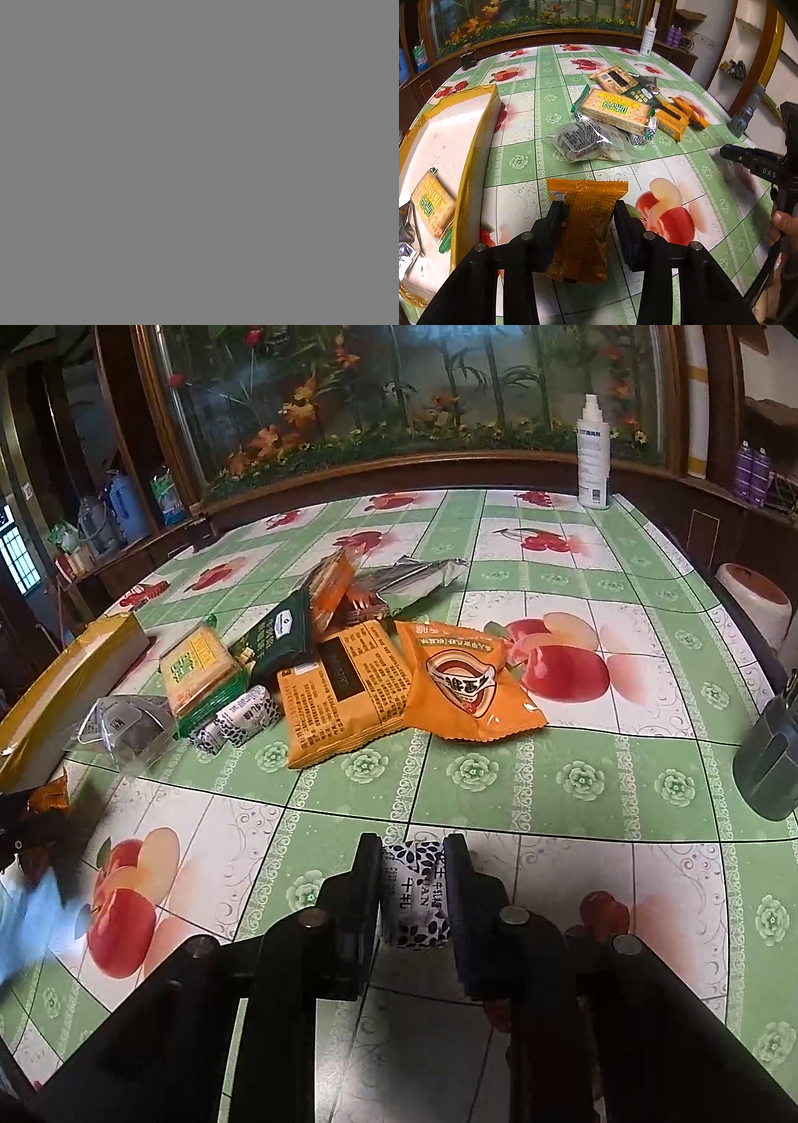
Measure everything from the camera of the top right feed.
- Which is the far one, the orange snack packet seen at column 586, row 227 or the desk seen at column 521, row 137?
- The desk
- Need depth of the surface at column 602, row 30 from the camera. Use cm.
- Approx. 96.6 centimetres
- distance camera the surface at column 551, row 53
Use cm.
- Approx. 41.9 centimetres
